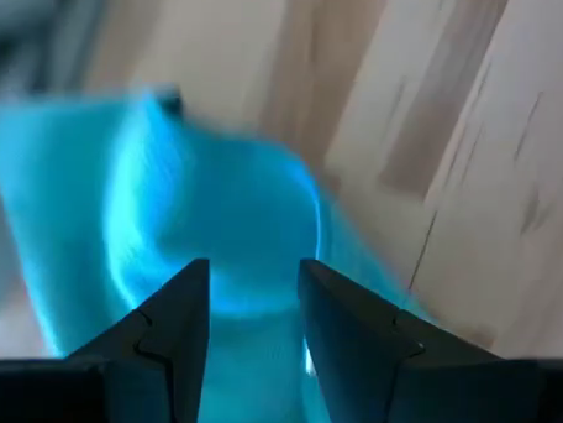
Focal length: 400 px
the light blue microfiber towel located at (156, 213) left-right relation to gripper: Left.
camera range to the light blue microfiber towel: 15.1 cm.
